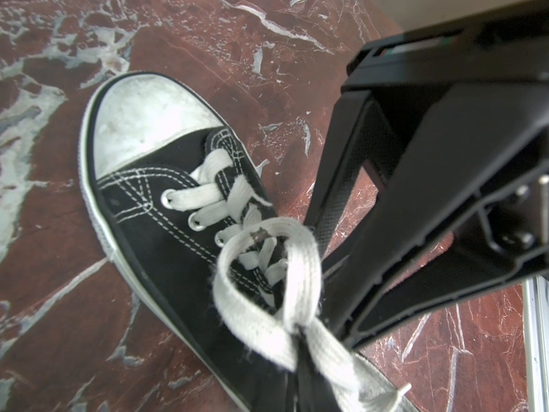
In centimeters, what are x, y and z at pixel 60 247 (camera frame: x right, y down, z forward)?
(-11.4, 2.1, 13.4)

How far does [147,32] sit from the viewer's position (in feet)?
0.647

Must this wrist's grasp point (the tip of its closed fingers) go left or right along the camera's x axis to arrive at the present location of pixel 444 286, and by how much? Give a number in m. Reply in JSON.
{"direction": "right", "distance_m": 0.049}

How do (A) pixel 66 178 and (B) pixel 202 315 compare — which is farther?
(A) pixel 66 178

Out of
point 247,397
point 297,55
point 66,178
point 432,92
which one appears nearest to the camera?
point 432,92

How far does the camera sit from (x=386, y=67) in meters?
0.079

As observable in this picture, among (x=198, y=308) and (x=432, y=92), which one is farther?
(x=198, y=308)

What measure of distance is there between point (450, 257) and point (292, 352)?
64mm

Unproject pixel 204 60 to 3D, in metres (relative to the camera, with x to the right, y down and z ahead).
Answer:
(-0.059, -0.118, 0.205)

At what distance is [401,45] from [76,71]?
0.668ft

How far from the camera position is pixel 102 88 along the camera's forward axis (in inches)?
5.16

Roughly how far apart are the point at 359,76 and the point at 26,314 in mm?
184

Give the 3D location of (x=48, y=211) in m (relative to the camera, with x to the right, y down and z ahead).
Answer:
(-0.123, 0.003, 0.138)

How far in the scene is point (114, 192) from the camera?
12.1 cm

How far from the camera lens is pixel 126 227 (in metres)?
0.121

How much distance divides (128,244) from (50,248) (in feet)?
0.161

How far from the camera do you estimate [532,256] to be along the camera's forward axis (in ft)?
0.199

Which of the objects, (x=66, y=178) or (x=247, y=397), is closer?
(x=247, y=397)

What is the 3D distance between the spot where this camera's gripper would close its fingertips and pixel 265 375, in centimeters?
3.7

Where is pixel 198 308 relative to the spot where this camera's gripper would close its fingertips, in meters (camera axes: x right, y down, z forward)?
(-0.046, -0.003, 0.024)

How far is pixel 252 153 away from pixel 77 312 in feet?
0.452

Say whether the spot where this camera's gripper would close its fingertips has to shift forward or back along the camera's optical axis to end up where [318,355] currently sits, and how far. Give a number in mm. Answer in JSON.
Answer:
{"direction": "back", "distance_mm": 28}

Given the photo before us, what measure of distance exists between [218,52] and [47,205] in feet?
0.552

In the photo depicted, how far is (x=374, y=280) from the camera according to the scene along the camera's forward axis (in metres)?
0.060

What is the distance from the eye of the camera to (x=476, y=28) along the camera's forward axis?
0.059 meters

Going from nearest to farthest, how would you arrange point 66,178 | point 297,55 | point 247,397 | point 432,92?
point 432,92 < point 247,397 < point 66,178 < point 297,55

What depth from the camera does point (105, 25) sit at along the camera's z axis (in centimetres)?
18.8
